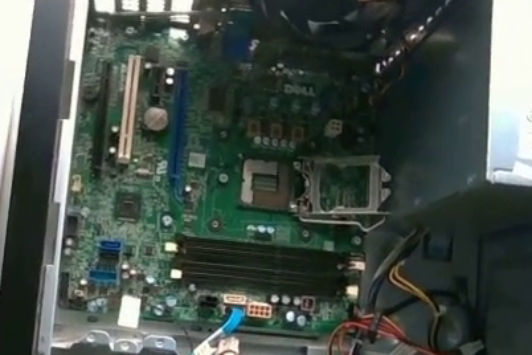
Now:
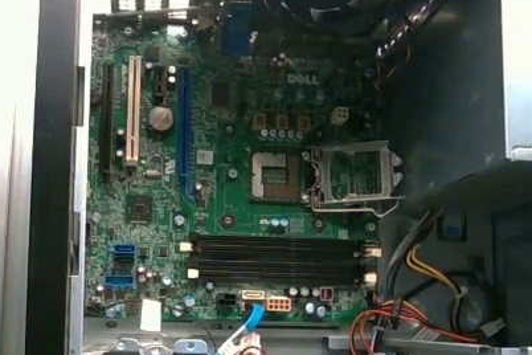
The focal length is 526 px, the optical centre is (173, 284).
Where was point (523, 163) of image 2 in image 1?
[503, 186]
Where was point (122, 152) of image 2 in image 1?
[115, 150]
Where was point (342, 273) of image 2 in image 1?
[324, 284]
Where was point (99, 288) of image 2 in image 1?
[83, 282]
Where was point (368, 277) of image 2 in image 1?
[350, 289]
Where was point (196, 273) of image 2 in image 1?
[179, 274]
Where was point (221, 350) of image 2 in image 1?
[197, 351]
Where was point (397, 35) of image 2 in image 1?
[395, 52]
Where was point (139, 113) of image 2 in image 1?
[135, 112]
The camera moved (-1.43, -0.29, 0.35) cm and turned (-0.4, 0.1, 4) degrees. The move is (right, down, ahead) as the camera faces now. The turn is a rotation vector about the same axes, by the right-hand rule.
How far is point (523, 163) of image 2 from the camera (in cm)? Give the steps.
Match in image 1: (503, 186)
Lens distortion: too large to triangulate
Estimated depth ≈ 29.8 cm
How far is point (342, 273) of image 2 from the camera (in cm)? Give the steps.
Match in image 1: (324, 284)
Lens distortion: small
Without the rotation = (324, 284) rotated by (0.4, -0.1, -4) degrees = (323, 270)
Parallax in x = 323 - 342 = -19 px
Pixels from centre = 323 - 173 = 150 px
Depth = (focal length * move right - pixels from centre * move ahead) / parallax = (526 * (-1.43) - 150 * 0.35) / (-19) = (-752.18 - 52.5) / (-19) = -804.68 / (-19) = 42.4 cm
